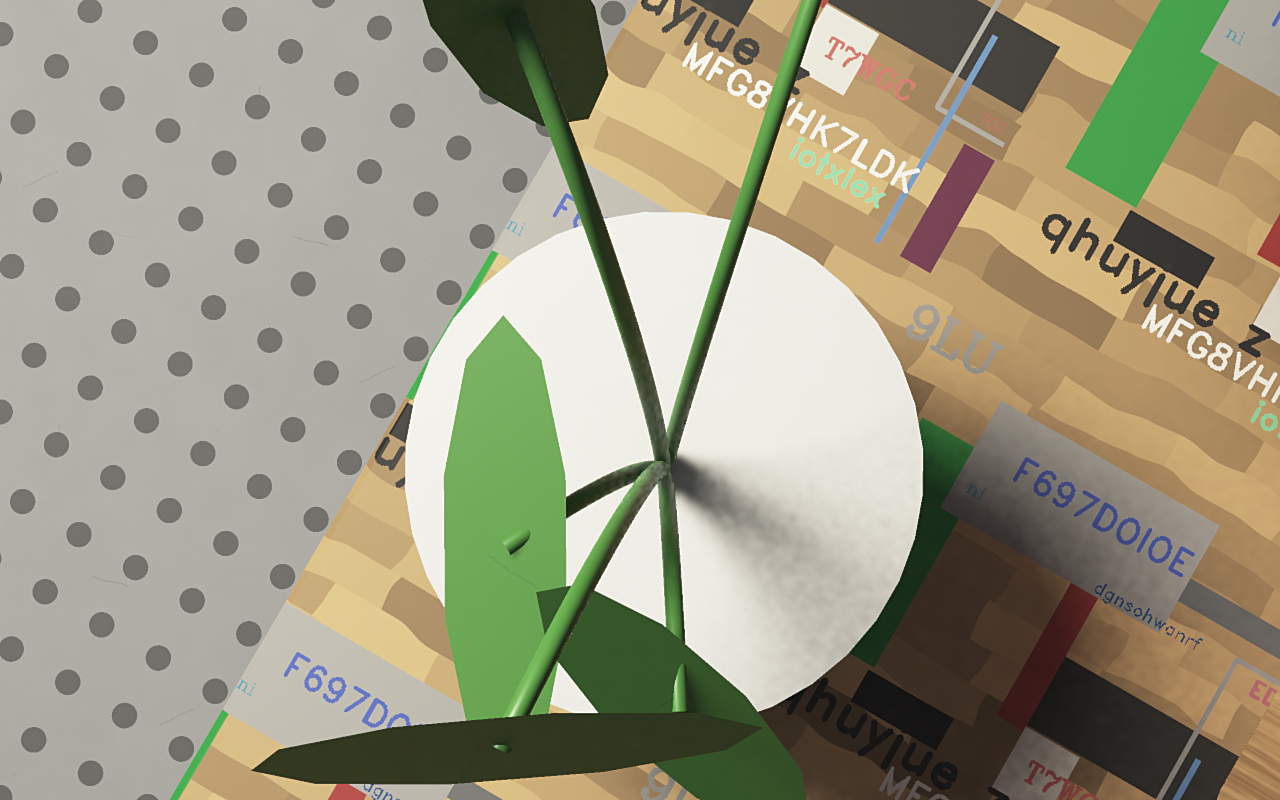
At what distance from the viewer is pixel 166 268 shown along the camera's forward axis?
55.70 inches

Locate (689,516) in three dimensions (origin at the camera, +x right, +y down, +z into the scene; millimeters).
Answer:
(12, 29, 689)

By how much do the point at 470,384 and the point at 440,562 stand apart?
13.6 cm

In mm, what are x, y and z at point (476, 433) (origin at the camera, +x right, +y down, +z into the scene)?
(-33, 7, 560)

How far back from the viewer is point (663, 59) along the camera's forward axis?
32.08 inches

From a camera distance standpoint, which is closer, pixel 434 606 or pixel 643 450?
pixel 643 450

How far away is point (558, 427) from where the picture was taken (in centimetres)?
69.0

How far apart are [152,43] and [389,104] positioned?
126 millimetres

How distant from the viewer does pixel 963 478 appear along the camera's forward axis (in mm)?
805

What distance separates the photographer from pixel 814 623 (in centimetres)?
68.6

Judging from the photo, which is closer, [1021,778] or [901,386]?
[901,386]

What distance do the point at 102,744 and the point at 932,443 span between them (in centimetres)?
70.8

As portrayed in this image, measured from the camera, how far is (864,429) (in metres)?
0.69

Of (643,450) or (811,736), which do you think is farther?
(811,736)

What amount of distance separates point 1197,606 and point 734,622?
0.18 meters

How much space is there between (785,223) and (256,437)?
25.44 inches

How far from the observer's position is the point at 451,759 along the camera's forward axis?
478 mm

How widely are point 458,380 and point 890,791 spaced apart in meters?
0.20

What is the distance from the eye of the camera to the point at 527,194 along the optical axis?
2.668ft

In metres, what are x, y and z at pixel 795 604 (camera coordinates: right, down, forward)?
(0.038, 0.051, 0.687)

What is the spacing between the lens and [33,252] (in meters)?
1.42
